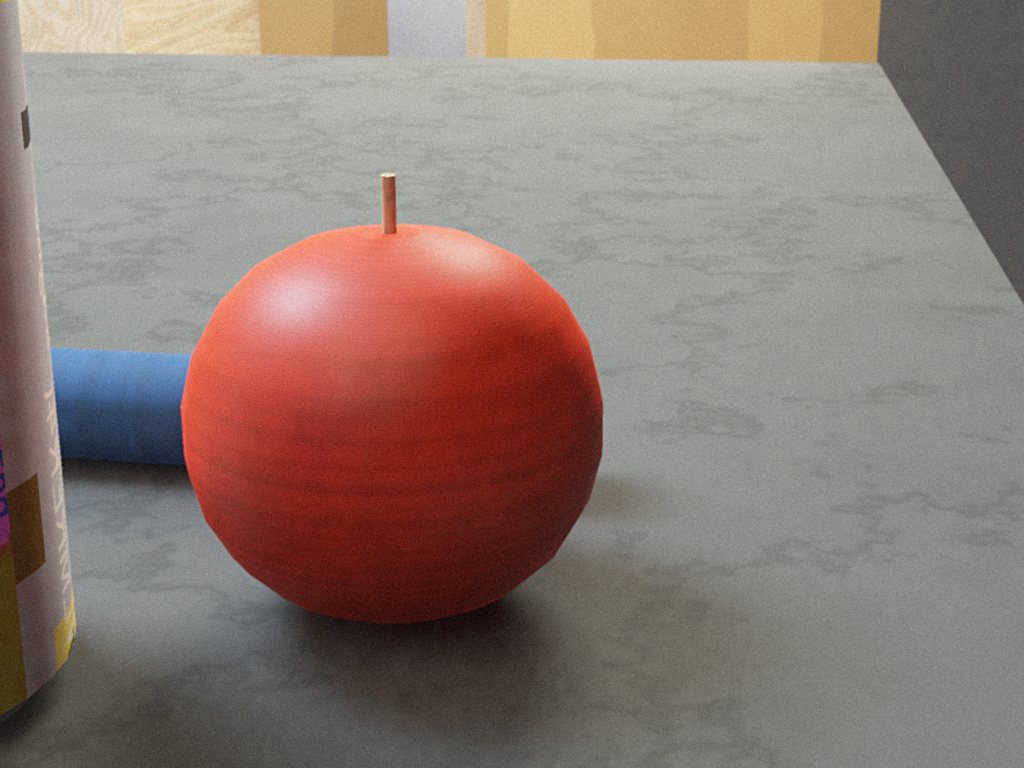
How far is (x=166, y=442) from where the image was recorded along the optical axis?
367mm

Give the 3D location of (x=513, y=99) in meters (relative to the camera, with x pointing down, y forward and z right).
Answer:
(-0.150, 0.892, 0.001)

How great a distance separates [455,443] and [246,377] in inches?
1.43

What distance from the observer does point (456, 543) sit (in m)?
0.275

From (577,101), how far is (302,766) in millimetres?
663

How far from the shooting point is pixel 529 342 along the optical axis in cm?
27.9

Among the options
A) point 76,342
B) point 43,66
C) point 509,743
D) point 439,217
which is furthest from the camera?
point 43,66

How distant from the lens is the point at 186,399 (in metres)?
0.293

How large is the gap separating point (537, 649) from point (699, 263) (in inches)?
11.04

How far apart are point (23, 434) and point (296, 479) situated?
0.140ft

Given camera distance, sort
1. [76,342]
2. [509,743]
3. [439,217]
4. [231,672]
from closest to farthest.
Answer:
[509,743], [231,672], [76,342], [439,217]

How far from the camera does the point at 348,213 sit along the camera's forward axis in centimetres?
63.0

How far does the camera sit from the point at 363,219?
0.620 metres

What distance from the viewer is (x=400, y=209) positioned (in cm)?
63.6

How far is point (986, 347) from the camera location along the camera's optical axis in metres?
0.465

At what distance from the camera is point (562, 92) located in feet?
3.003

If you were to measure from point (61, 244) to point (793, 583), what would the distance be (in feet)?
1.139

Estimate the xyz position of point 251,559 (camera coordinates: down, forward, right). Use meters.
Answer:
(0.030, 0.287, -0.044)

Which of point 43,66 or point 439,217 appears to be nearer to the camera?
point 439,217

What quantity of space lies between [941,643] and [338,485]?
0.111m

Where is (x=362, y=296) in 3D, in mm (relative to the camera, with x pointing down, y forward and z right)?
(-14, 275, -24)

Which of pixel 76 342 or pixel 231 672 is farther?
pixel 76 342
